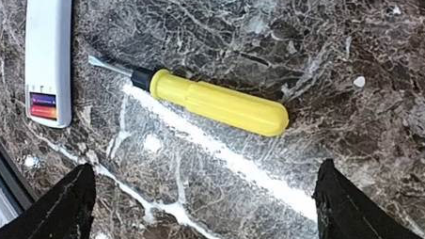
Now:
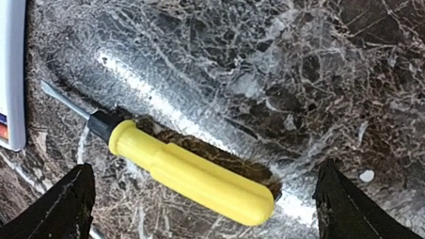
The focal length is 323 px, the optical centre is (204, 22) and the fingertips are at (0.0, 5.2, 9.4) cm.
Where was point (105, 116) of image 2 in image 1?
[145, 70]
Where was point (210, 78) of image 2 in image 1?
[227, 25]
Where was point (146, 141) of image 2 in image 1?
[180, 81]
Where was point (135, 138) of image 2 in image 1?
[171, 79]
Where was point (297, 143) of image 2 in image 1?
[299, 63]
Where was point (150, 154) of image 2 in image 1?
[184, 89]
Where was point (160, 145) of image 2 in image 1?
[192, 82]
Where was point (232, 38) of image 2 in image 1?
out of view
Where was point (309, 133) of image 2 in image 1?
[307, 53]
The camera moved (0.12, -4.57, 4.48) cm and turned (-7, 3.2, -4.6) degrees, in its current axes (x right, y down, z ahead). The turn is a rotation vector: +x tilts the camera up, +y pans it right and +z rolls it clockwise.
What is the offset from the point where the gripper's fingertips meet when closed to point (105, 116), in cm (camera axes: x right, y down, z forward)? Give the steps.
In image 1: (145, 70)
Lens distortion: large, but it has little effect on this depth
Corrected for the turn = (145, 70) rotated by (7, -3.2, 4.6) degrees = (125, 25)
Disparity in y = 25 - 116 = -91 px
Pixels from centre = 25 - 22 = 3 px
Depth = (focal length · move down - pixels from centre · move ahead) / disparity = (323 · (-4.57) - 3 · 4.48) / (-91) = (-1476.11 - 13.44) / (-91) = -1489.55 / (-91) = 16.4 cm
Right of the camera ≈ -5.3 cm
Down from the camera ≈ 5.1 cm
Offset = (right, down, depth) - fingertips = (-5.3, 5.1, 16.4) - (0.0, 5.2, 9.4) = (-5.3, -0.1, 7.0) cm
Would closing now pinch that exact spot? no
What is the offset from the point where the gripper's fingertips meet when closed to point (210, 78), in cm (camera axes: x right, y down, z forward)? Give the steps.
In image 1: (227, 25)
Lens distortion: small
Corrected for the turn = (227, 25) rotated by (7, -3.2, 4.6) degrees = (210, -13)
Disparity in y = -13 - 78 = -91 px
Pixels from centre = -13 - 22 = -35 px
Depth = (focal length · move down - pixels from centre · move ahead) / disparity = (323 · (-4.57) - (-35) · 4.48) / (-91) = (-1476.11 - (-156.8)) / (-91) = -1319.31 / (-91) = 14.5 cm
Right of the camera = (x - centre x) · depth / focal length = (210 - 204) · 14.5 / 323 = 0.3 cm
Down from the camera = (y - centre y) · depth / focal length = (78 - 22) · 14.5 / 323 = 2.5 cm
Offset = (right, down, depth) - fingertips = (0.3, 2.5, 14.5) - (0.0, 5.2, 9.4) = (0.3, -2.7, 5.1) cm
Would closing now pinch that exact spot? no
